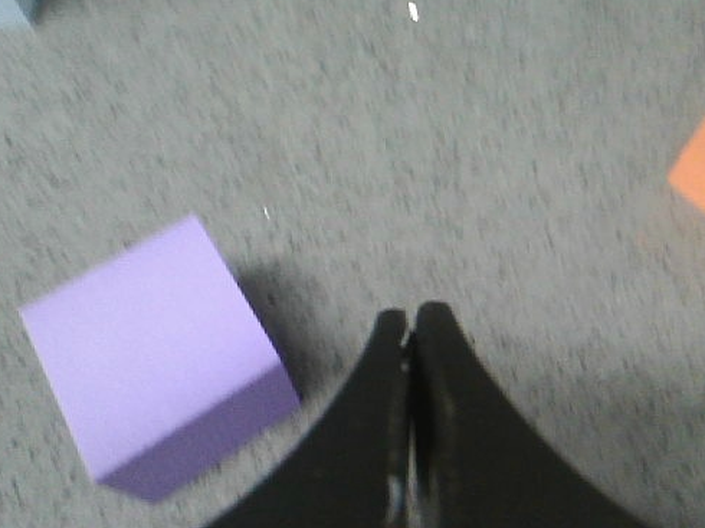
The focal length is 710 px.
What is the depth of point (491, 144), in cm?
33.2
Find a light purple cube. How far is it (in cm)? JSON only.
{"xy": [151, 350], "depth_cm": 22.1}
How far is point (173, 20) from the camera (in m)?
0.362
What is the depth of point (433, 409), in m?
0.086
